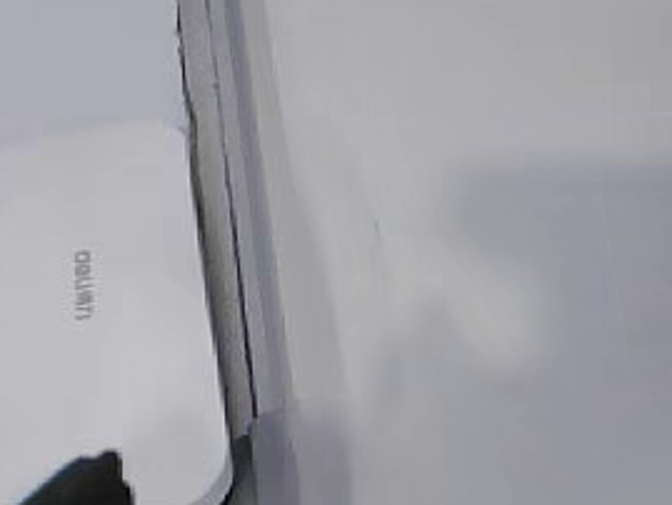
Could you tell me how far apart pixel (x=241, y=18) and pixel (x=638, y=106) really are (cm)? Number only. 14.1
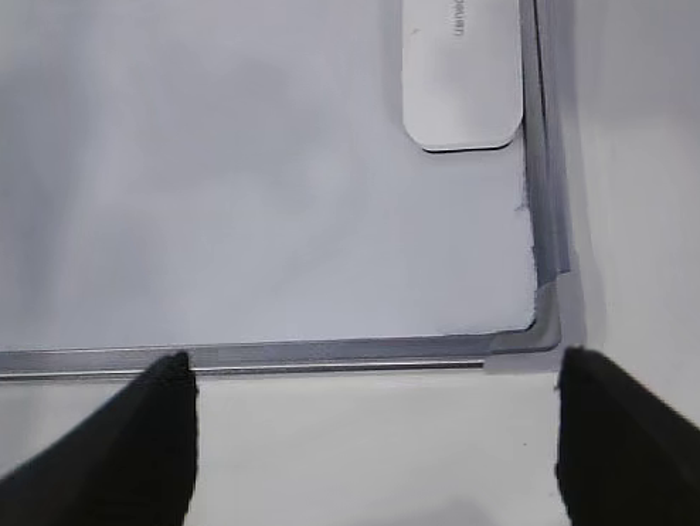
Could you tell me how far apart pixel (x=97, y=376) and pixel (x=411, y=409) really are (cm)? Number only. 17.3
